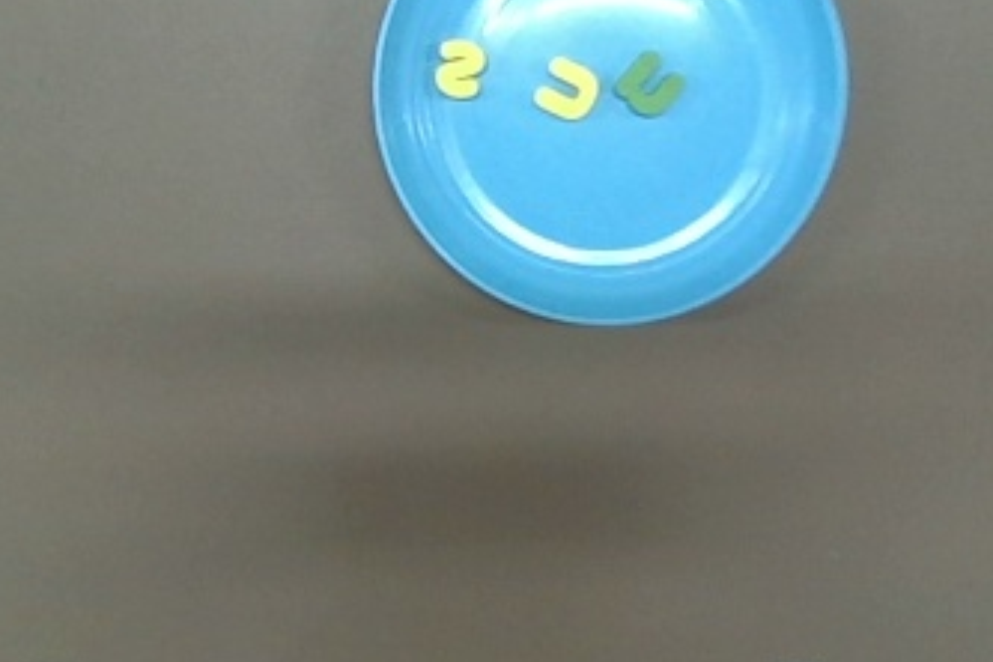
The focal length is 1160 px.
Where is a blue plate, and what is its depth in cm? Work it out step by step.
Pixel: (609, 52)
Endpoints: (374, 87), (845, 87)
Span in the image = 845 - 374 = 471 px
Actual span ≈ 19.6 cm
Distance from the camera = focal length × actual span / span in the image = 1160 × 19.6 / 471 = 48.3 cm
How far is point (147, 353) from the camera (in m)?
0.523
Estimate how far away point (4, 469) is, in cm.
53.2
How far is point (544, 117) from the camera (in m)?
0.500
